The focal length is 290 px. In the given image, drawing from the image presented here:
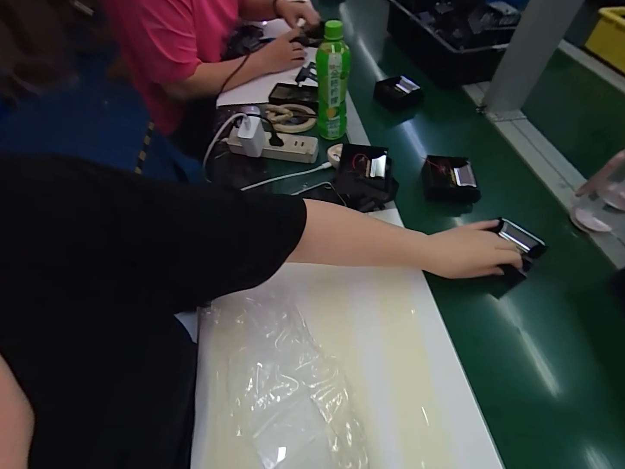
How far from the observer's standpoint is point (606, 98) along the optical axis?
0.710 meters

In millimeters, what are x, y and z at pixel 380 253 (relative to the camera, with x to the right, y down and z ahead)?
(92, 26, 396)

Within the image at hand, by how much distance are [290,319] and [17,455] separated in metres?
0.285

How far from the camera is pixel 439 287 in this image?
0.496 metres

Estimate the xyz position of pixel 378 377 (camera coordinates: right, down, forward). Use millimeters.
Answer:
(95, 204, 419)

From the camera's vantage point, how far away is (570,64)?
704 mm

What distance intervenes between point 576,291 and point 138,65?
947 millimetres

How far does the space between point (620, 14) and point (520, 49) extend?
1.372 feet

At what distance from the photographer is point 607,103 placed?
2.339 ft

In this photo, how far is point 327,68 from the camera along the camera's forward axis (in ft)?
1.654

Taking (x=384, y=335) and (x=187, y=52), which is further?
(x=187, y=52)

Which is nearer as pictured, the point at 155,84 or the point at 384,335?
the point at 384,335

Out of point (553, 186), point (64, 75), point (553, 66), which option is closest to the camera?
point (553, 186)

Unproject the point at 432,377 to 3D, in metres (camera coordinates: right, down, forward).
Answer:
(0.162, 0.193, 0.395)

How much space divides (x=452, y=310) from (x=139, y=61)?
813 millimetres

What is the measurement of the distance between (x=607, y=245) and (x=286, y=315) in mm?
523

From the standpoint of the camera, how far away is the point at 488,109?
0.665 meters

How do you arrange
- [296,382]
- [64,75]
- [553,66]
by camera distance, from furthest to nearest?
[64,75]
[553,66]
[296,382]

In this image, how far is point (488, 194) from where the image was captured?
85.7 centimetres

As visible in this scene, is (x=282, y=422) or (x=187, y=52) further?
(x=187, y=52)

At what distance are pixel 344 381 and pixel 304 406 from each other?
0.057 m

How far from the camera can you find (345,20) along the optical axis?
114.7 centimetres

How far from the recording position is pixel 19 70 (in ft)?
5.016
